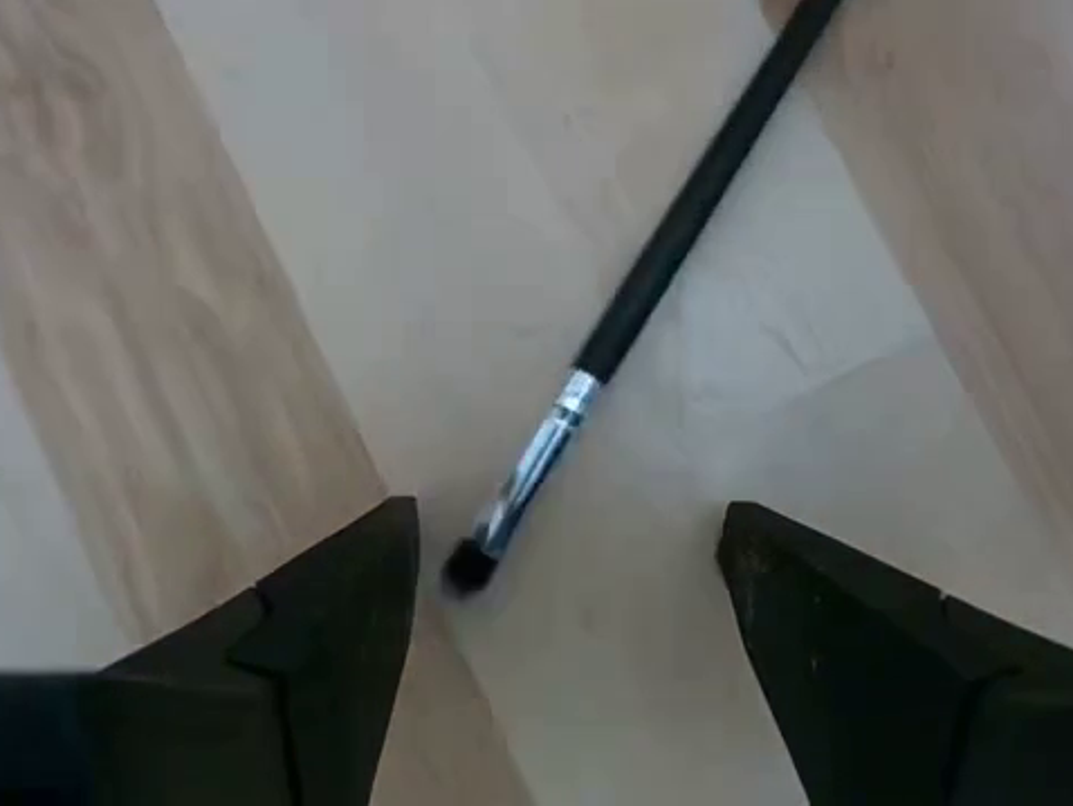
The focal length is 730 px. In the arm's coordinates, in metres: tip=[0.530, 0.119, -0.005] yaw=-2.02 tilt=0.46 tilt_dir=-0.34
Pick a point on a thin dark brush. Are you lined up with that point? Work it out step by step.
Thin dark brush: at (654, 290)
Where the gripper would land: (577, 528)
Offset right in the image ≈ 0.012 m
Offset up in the image ≈ 0.037 m
Image right, in the arm's axes = (cos(yaw), sin(yaw)) = (cos(-2.02), sin(-2.02)) = (-0.434, -0.901)
Image up, in the arm's axes = (-sin(yaw), cos(yaw)) = (0.901, -0.434)
Move = offset right * image right + offset up * image up = 0.012 * (-0.434, -0.901) + 0.037 * (0.901, -0.434) = (0.028, -0.027) m
Target = tip + move = (0.530, 0.119) + (0.028, -0.027) = (0.558, 0.092) m
Distance to move = sqrt(0.028^2 + (-0.027)^2) = 0.039 m
Lined up (within 0.02 m)? 0.039 >= 0.02, so no
